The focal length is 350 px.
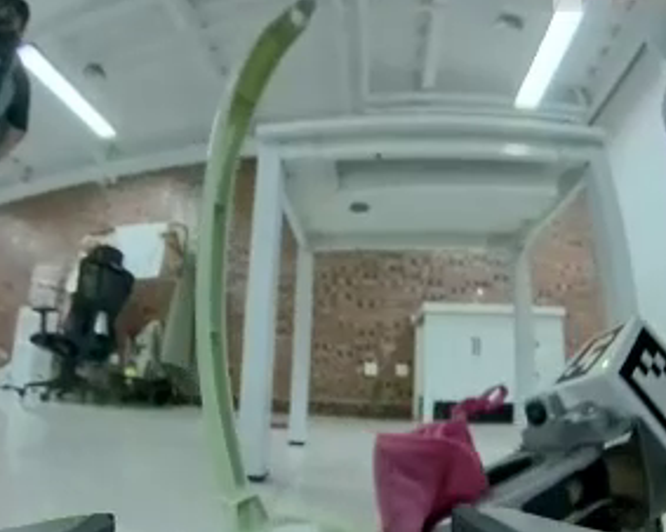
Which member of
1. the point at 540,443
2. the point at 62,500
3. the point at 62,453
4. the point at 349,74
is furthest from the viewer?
the point at 349,74

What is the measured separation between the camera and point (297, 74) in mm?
3120

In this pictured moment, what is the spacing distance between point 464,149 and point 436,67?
2745 mm

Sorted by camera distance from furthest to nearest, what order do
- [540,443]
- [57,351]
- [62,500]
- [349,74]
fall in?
[349,74]
[57,351]
[62,500]
[540,443]

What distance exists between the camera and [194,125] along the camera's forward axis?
3.602 meters

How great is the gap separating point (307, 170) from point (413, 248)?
553 mm

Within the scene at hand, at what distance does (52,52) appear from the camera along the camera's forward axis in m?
2.482

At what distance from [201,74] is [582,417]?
142.74 inches

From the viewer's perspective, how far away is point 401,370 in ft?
8.970

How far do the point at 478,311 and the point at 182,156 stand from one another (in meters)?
3.224

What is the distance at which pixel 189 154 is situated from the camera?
360.1 centimetres

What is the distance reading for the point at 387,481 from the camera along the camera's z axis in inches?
6.89

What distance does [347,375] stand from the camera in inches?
107.93

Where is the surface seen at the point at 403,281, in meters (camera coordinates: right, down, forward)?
(0.589, 0.120, 2.976)

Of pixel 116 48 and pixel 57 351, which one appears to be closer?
pixel 57 351

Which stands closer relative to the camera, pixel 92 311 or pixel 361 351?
pixel 92 311

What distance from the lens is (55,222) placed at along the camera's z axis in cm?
351.5

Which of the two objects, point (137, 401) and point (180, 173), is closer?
point (137, 401)

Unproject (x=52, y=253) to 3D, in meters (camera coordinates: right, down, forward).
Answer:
(-3.153, -0.275, 3.356)

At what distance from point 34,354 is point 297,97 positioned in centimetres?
351.0

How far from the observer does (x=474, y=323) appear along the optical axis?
2.352 metres

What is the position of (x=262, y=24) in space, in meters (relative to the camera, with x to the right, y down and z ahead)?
(-0.508, -1.961, 2.645)

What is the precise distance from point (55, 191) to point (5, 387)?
8.141 ft
